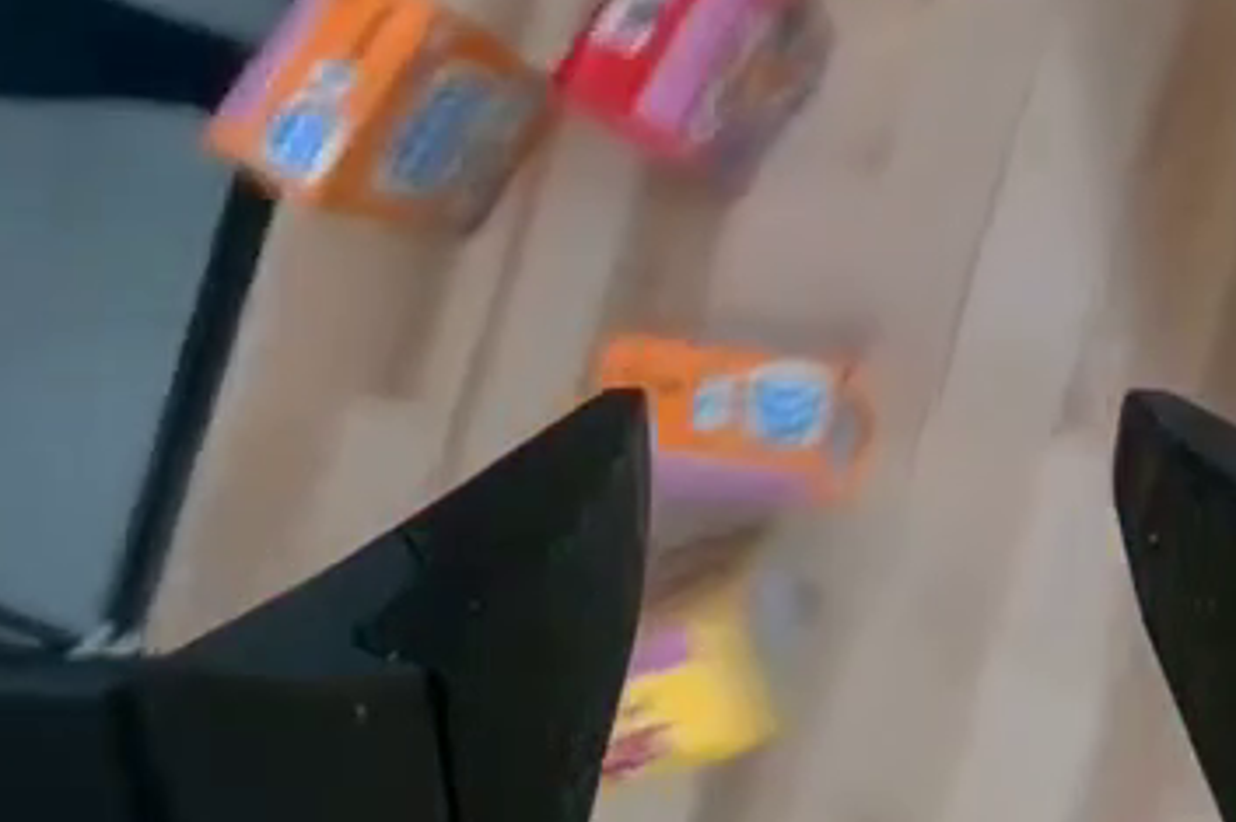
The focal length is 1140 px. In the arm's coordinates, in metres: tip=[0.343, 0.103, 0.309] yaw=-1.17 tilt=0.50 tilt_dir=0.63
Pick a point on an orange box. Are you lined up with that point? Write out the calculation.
Orange box: pixel (758, 414)
Going straight down, the gripper lands at: (919, 403)
Gap right in the image ≈ -0.041 m
Gap up in the image ≈ -0.002 m
Image right, in the arm's axes = (cos(yaw), sin(yaw)) = (cos(-1.17), sin(-1.17)) = (0.390, -0.921)
Image up, in the arm's axes = (-sin(yaw), cos(yaw)) = (0.921, 0.390)
Move = gap right · image right + gap up · image up = -0.041 · (0.390, -0.921) + (-0.002) · (0.921, 0.390) = (-0.018, 0.037) m
New position = tip + move = (0.343, 0.103) + (-0.018, 0.037) = (0.325, 0.140) m
Length of the move = √((-0.018)² + 0.037²) = 0.041 m
Lined up (within 0.02 m)? 0.041 ≥ 0.02, so no
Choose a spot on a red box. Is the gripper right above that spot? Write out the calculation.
Red box: pixel (695, 54)
Going straight down, the gripper lands at: (919, 403)
Gap right in the image ≈ -0.059 m
Gap up in the image ≈ 0.097 m
Image right, in the arm's axes = (cos(yaw), sin(yaw)) = (cos(-1.17), sin(-1.17)) = (0.390, -0.921)
Image up, in the arm's axes = (-sin(yaw), cos(yaw)) = (0.921, 0.390)
Move = gap right · image right + gap up · image up = -0.059 · (0.390, -0.921) + 0.097 · (0.921, 0.390) = (0.066, 0.092) m
New position = tip + move = (0.343, 0.103) + (0.066, 0.092) = (0.409, 0.195) m
Length of the move = √(0.066² + 0.092²) = 0.113 m
Lined up (within 0.02 m)? 0.113 ≥ 0.02, so no
